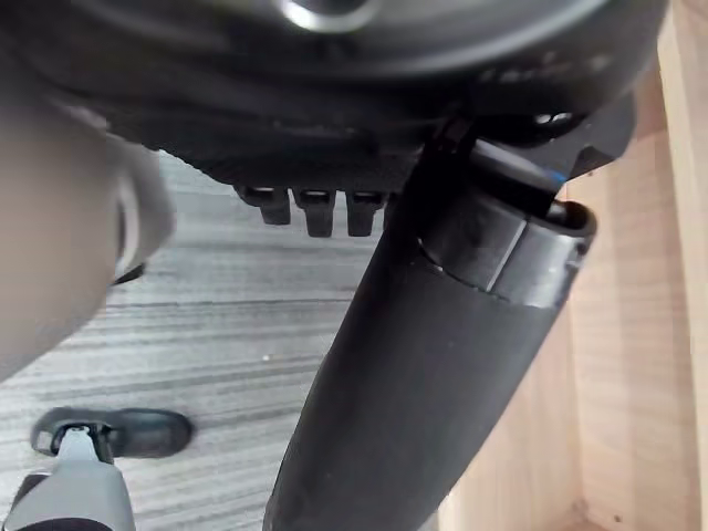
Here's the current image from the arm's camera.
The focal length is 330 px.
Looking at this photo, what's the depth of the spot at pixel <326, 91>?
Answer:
44 millimeters
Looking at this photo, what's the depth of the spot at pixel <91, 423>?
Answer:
484 millimeters
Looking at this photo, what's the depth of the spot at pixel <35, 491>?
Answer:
325 millimeters
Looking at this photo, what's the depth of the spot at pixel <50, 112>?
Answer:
92 millimeters
